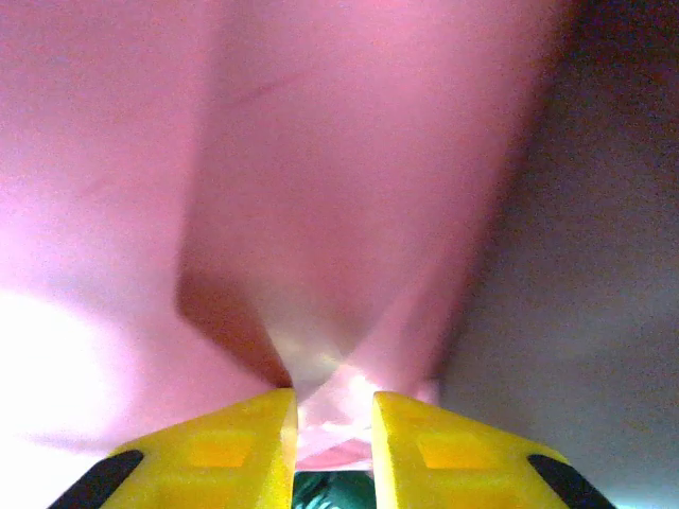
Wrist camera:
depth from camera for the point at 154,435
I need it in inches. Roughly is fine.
3 in

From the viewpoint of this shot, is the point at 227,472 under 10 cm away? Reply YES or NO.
YES

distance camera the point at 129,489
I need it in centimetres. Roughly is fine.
6 cm

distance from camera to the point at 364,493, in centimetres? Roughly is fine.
37 cm

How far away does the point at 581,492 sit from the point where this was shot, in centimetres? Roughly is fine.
6 cm

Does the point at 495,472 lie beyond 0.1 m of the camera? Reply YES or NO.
NO

